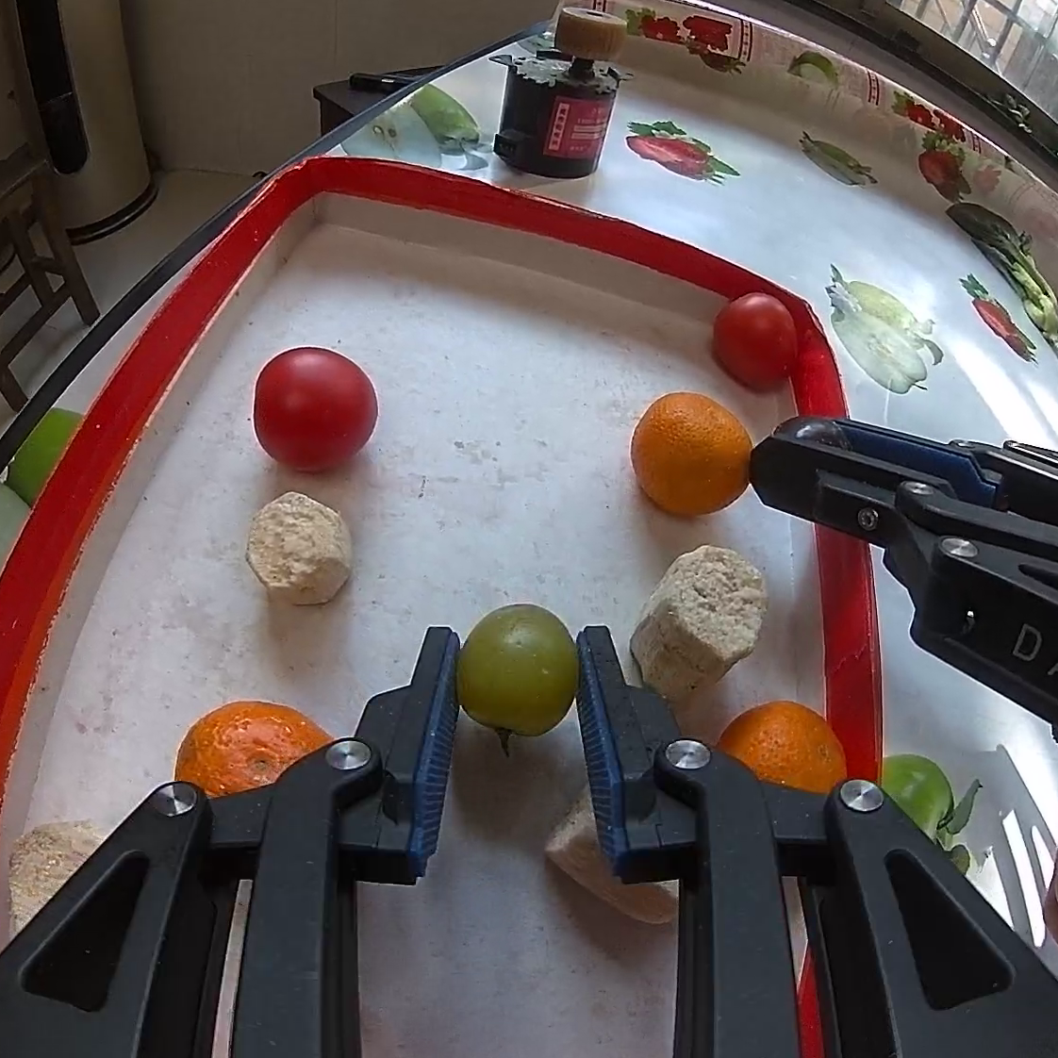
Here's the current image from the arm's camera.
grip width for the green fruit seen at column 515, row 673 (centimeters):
2.5
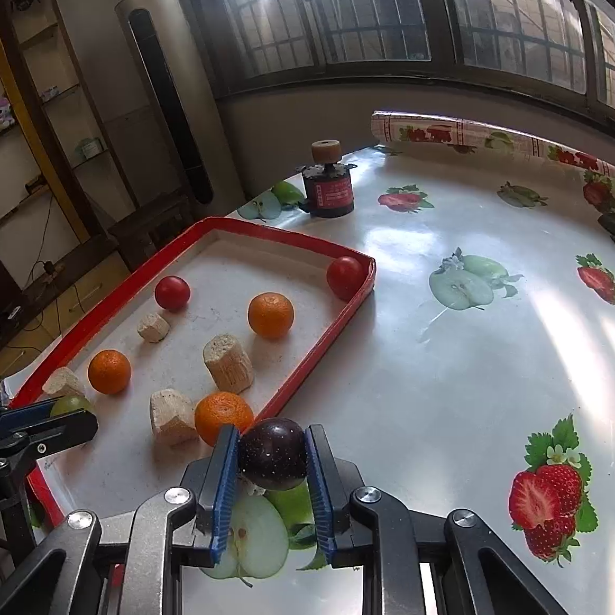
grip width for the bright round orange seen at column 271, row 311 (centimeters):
3.4
